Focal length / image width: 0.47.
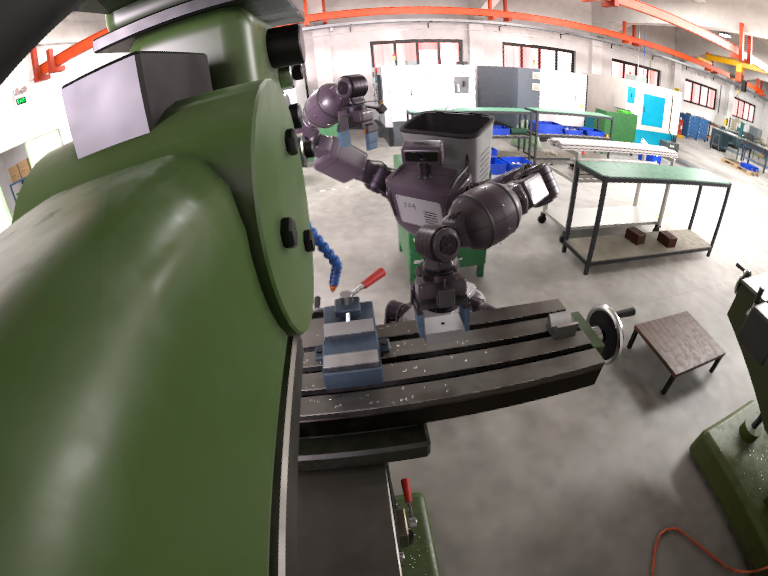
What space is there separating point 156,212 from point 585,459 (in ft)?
6.544

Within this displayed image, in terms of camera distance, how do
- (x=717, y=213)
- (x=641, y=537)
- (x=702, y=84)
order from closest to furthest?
1. (x=641, y=537)
2. (x=717, y=213)
3. (x=702, y=84)

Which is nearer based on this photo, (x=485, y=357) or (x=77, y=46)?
(x=485, y=357)

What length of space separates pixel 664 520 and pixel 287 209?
80.29 inches

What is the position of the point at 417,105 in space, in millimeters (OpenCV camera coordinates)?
(664, -3617, 6478)

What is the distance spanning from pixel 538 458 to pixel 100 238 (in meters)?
1.916

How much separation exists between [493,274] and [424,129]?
1.771 meters

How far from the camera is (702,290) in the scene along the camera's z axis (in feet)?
8.097

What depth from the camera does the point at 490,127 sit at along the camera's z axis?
1215 mm

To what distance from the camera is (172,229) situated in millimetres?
133

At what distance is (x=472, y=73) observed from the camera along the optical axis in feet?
20.288

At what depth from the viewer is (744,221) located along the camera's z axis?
3695 millimetres

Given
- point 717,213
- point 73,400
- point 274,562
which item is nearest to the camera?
point 73,400

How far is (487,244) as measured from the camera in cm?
68.3

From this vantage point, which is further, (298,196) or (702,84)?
(702,84)

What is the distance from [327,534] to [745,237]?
608.2 centimetres

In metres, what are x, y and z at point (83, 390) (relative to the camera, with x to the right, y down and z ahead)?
(-0.076, 0.026, 0.066)

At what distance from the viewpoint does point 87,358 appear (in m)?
0.072

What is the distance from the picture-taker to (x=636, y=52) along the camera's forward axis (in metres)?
8.542

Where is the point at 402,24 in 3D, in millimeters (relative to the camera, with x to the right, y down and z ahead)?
(512, -7292, 8086)

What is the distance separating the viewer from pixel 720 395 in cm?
157.3

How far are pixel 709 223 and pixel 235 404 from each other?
597.7cm

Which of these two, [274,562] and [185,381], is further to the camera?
[274,562]
